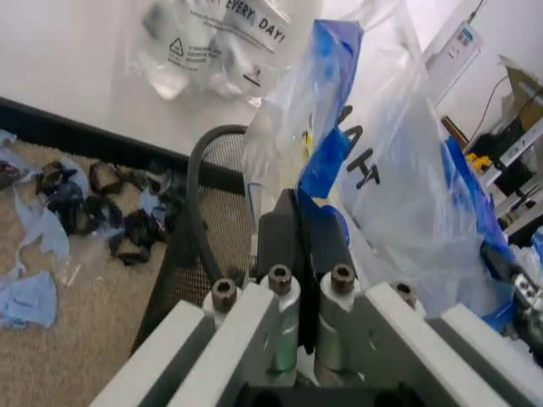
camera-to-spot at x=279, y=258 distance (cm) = 10
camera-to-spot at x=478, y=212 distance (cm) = 27
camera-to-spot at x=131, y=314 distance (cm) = 40
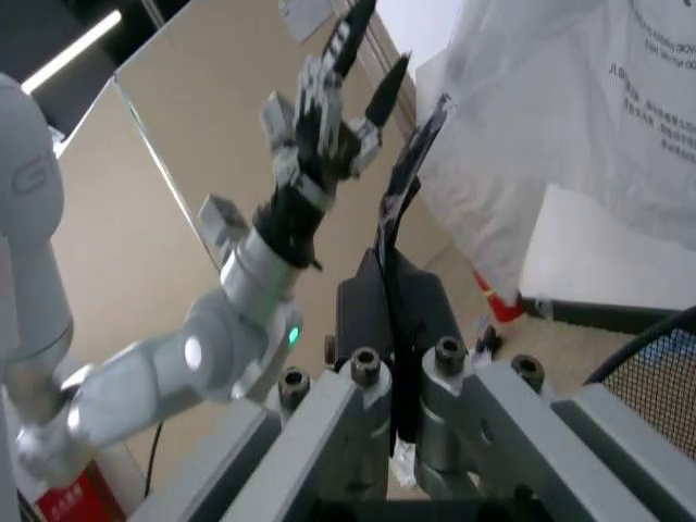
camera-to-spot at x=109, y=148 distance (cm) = 219
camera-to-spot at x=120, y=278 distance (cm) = 224
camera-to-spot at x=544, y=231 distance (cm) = 79
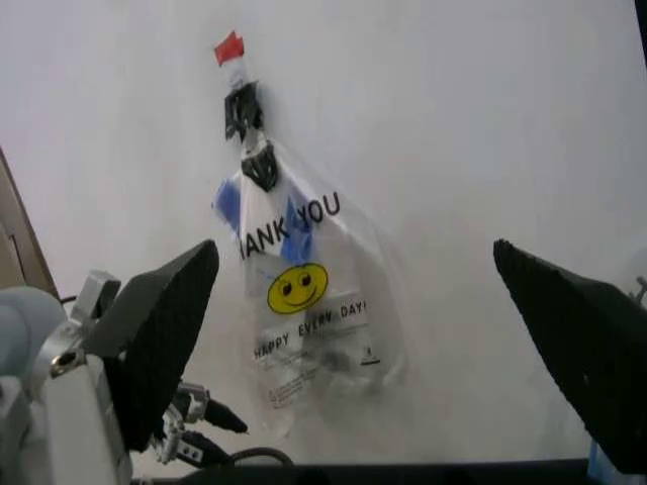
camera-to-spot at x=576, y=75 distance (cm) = 39
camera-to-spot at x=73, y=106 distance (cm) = 76
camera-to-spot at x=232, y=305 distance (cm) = 69
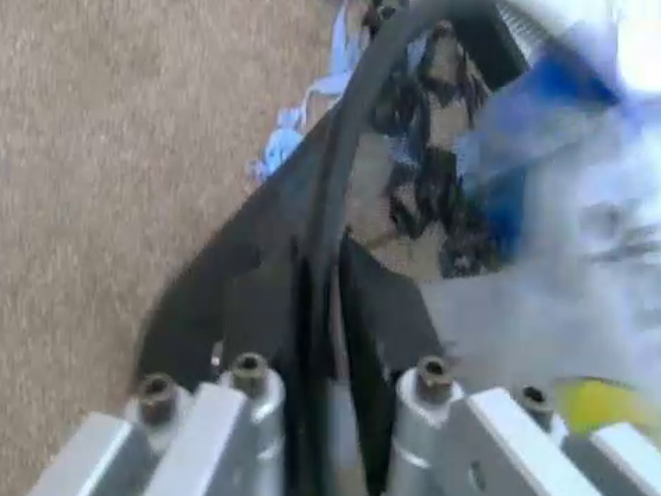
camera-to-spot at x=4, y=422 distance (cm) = 30
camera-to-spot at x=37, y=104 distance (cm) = 31
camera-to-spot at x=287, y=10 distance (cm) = 42
